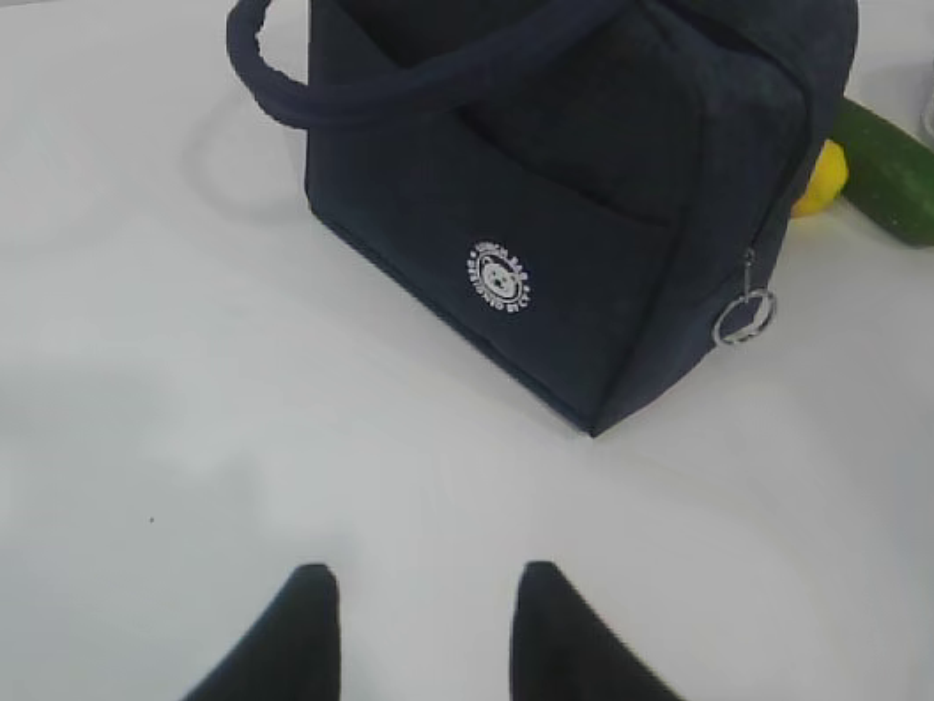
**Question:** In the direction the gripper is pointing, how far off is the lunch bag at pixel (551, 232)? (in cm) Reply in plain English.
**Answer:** 23.5 centimetres more.

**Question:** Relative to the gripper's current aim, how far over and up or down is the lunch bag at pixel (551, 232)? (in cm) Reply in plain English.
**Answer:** The move is 5.0 centimetres right and 1.5 centimetres up.

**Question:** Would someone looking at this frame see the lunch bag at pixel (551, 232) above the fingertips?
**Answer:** Yes.

